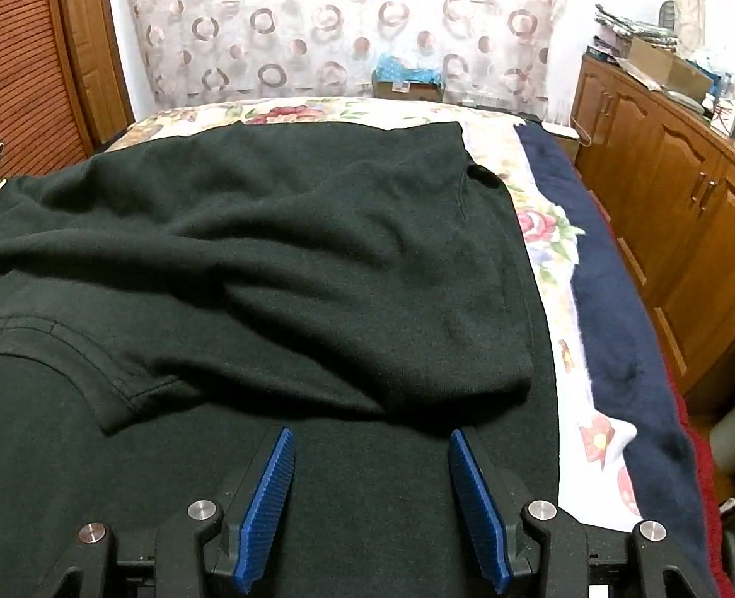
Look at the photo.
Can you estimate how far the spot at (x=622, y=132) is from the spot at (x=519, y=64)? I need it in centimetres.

I get 62 centimeters.

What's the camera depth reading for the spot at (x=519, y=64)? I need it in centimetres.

It's 153 centimeters away.

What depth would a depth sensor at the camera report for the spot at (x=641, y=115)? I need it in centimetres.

It's roughly 107 centimeters from the lens.

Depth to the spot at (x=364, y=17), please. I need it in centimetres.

Roughly 149 centimeters.

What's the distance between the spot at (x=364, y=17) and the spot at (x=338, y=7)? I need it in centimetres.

My estimate is 13 centimeters.

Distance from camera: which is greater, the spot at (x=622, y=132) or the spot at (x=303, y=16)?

The spot at (x=303, y=16) is more distant.

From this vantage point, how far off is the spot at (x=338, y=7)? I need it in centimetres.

About 145 centimeters from the camera.

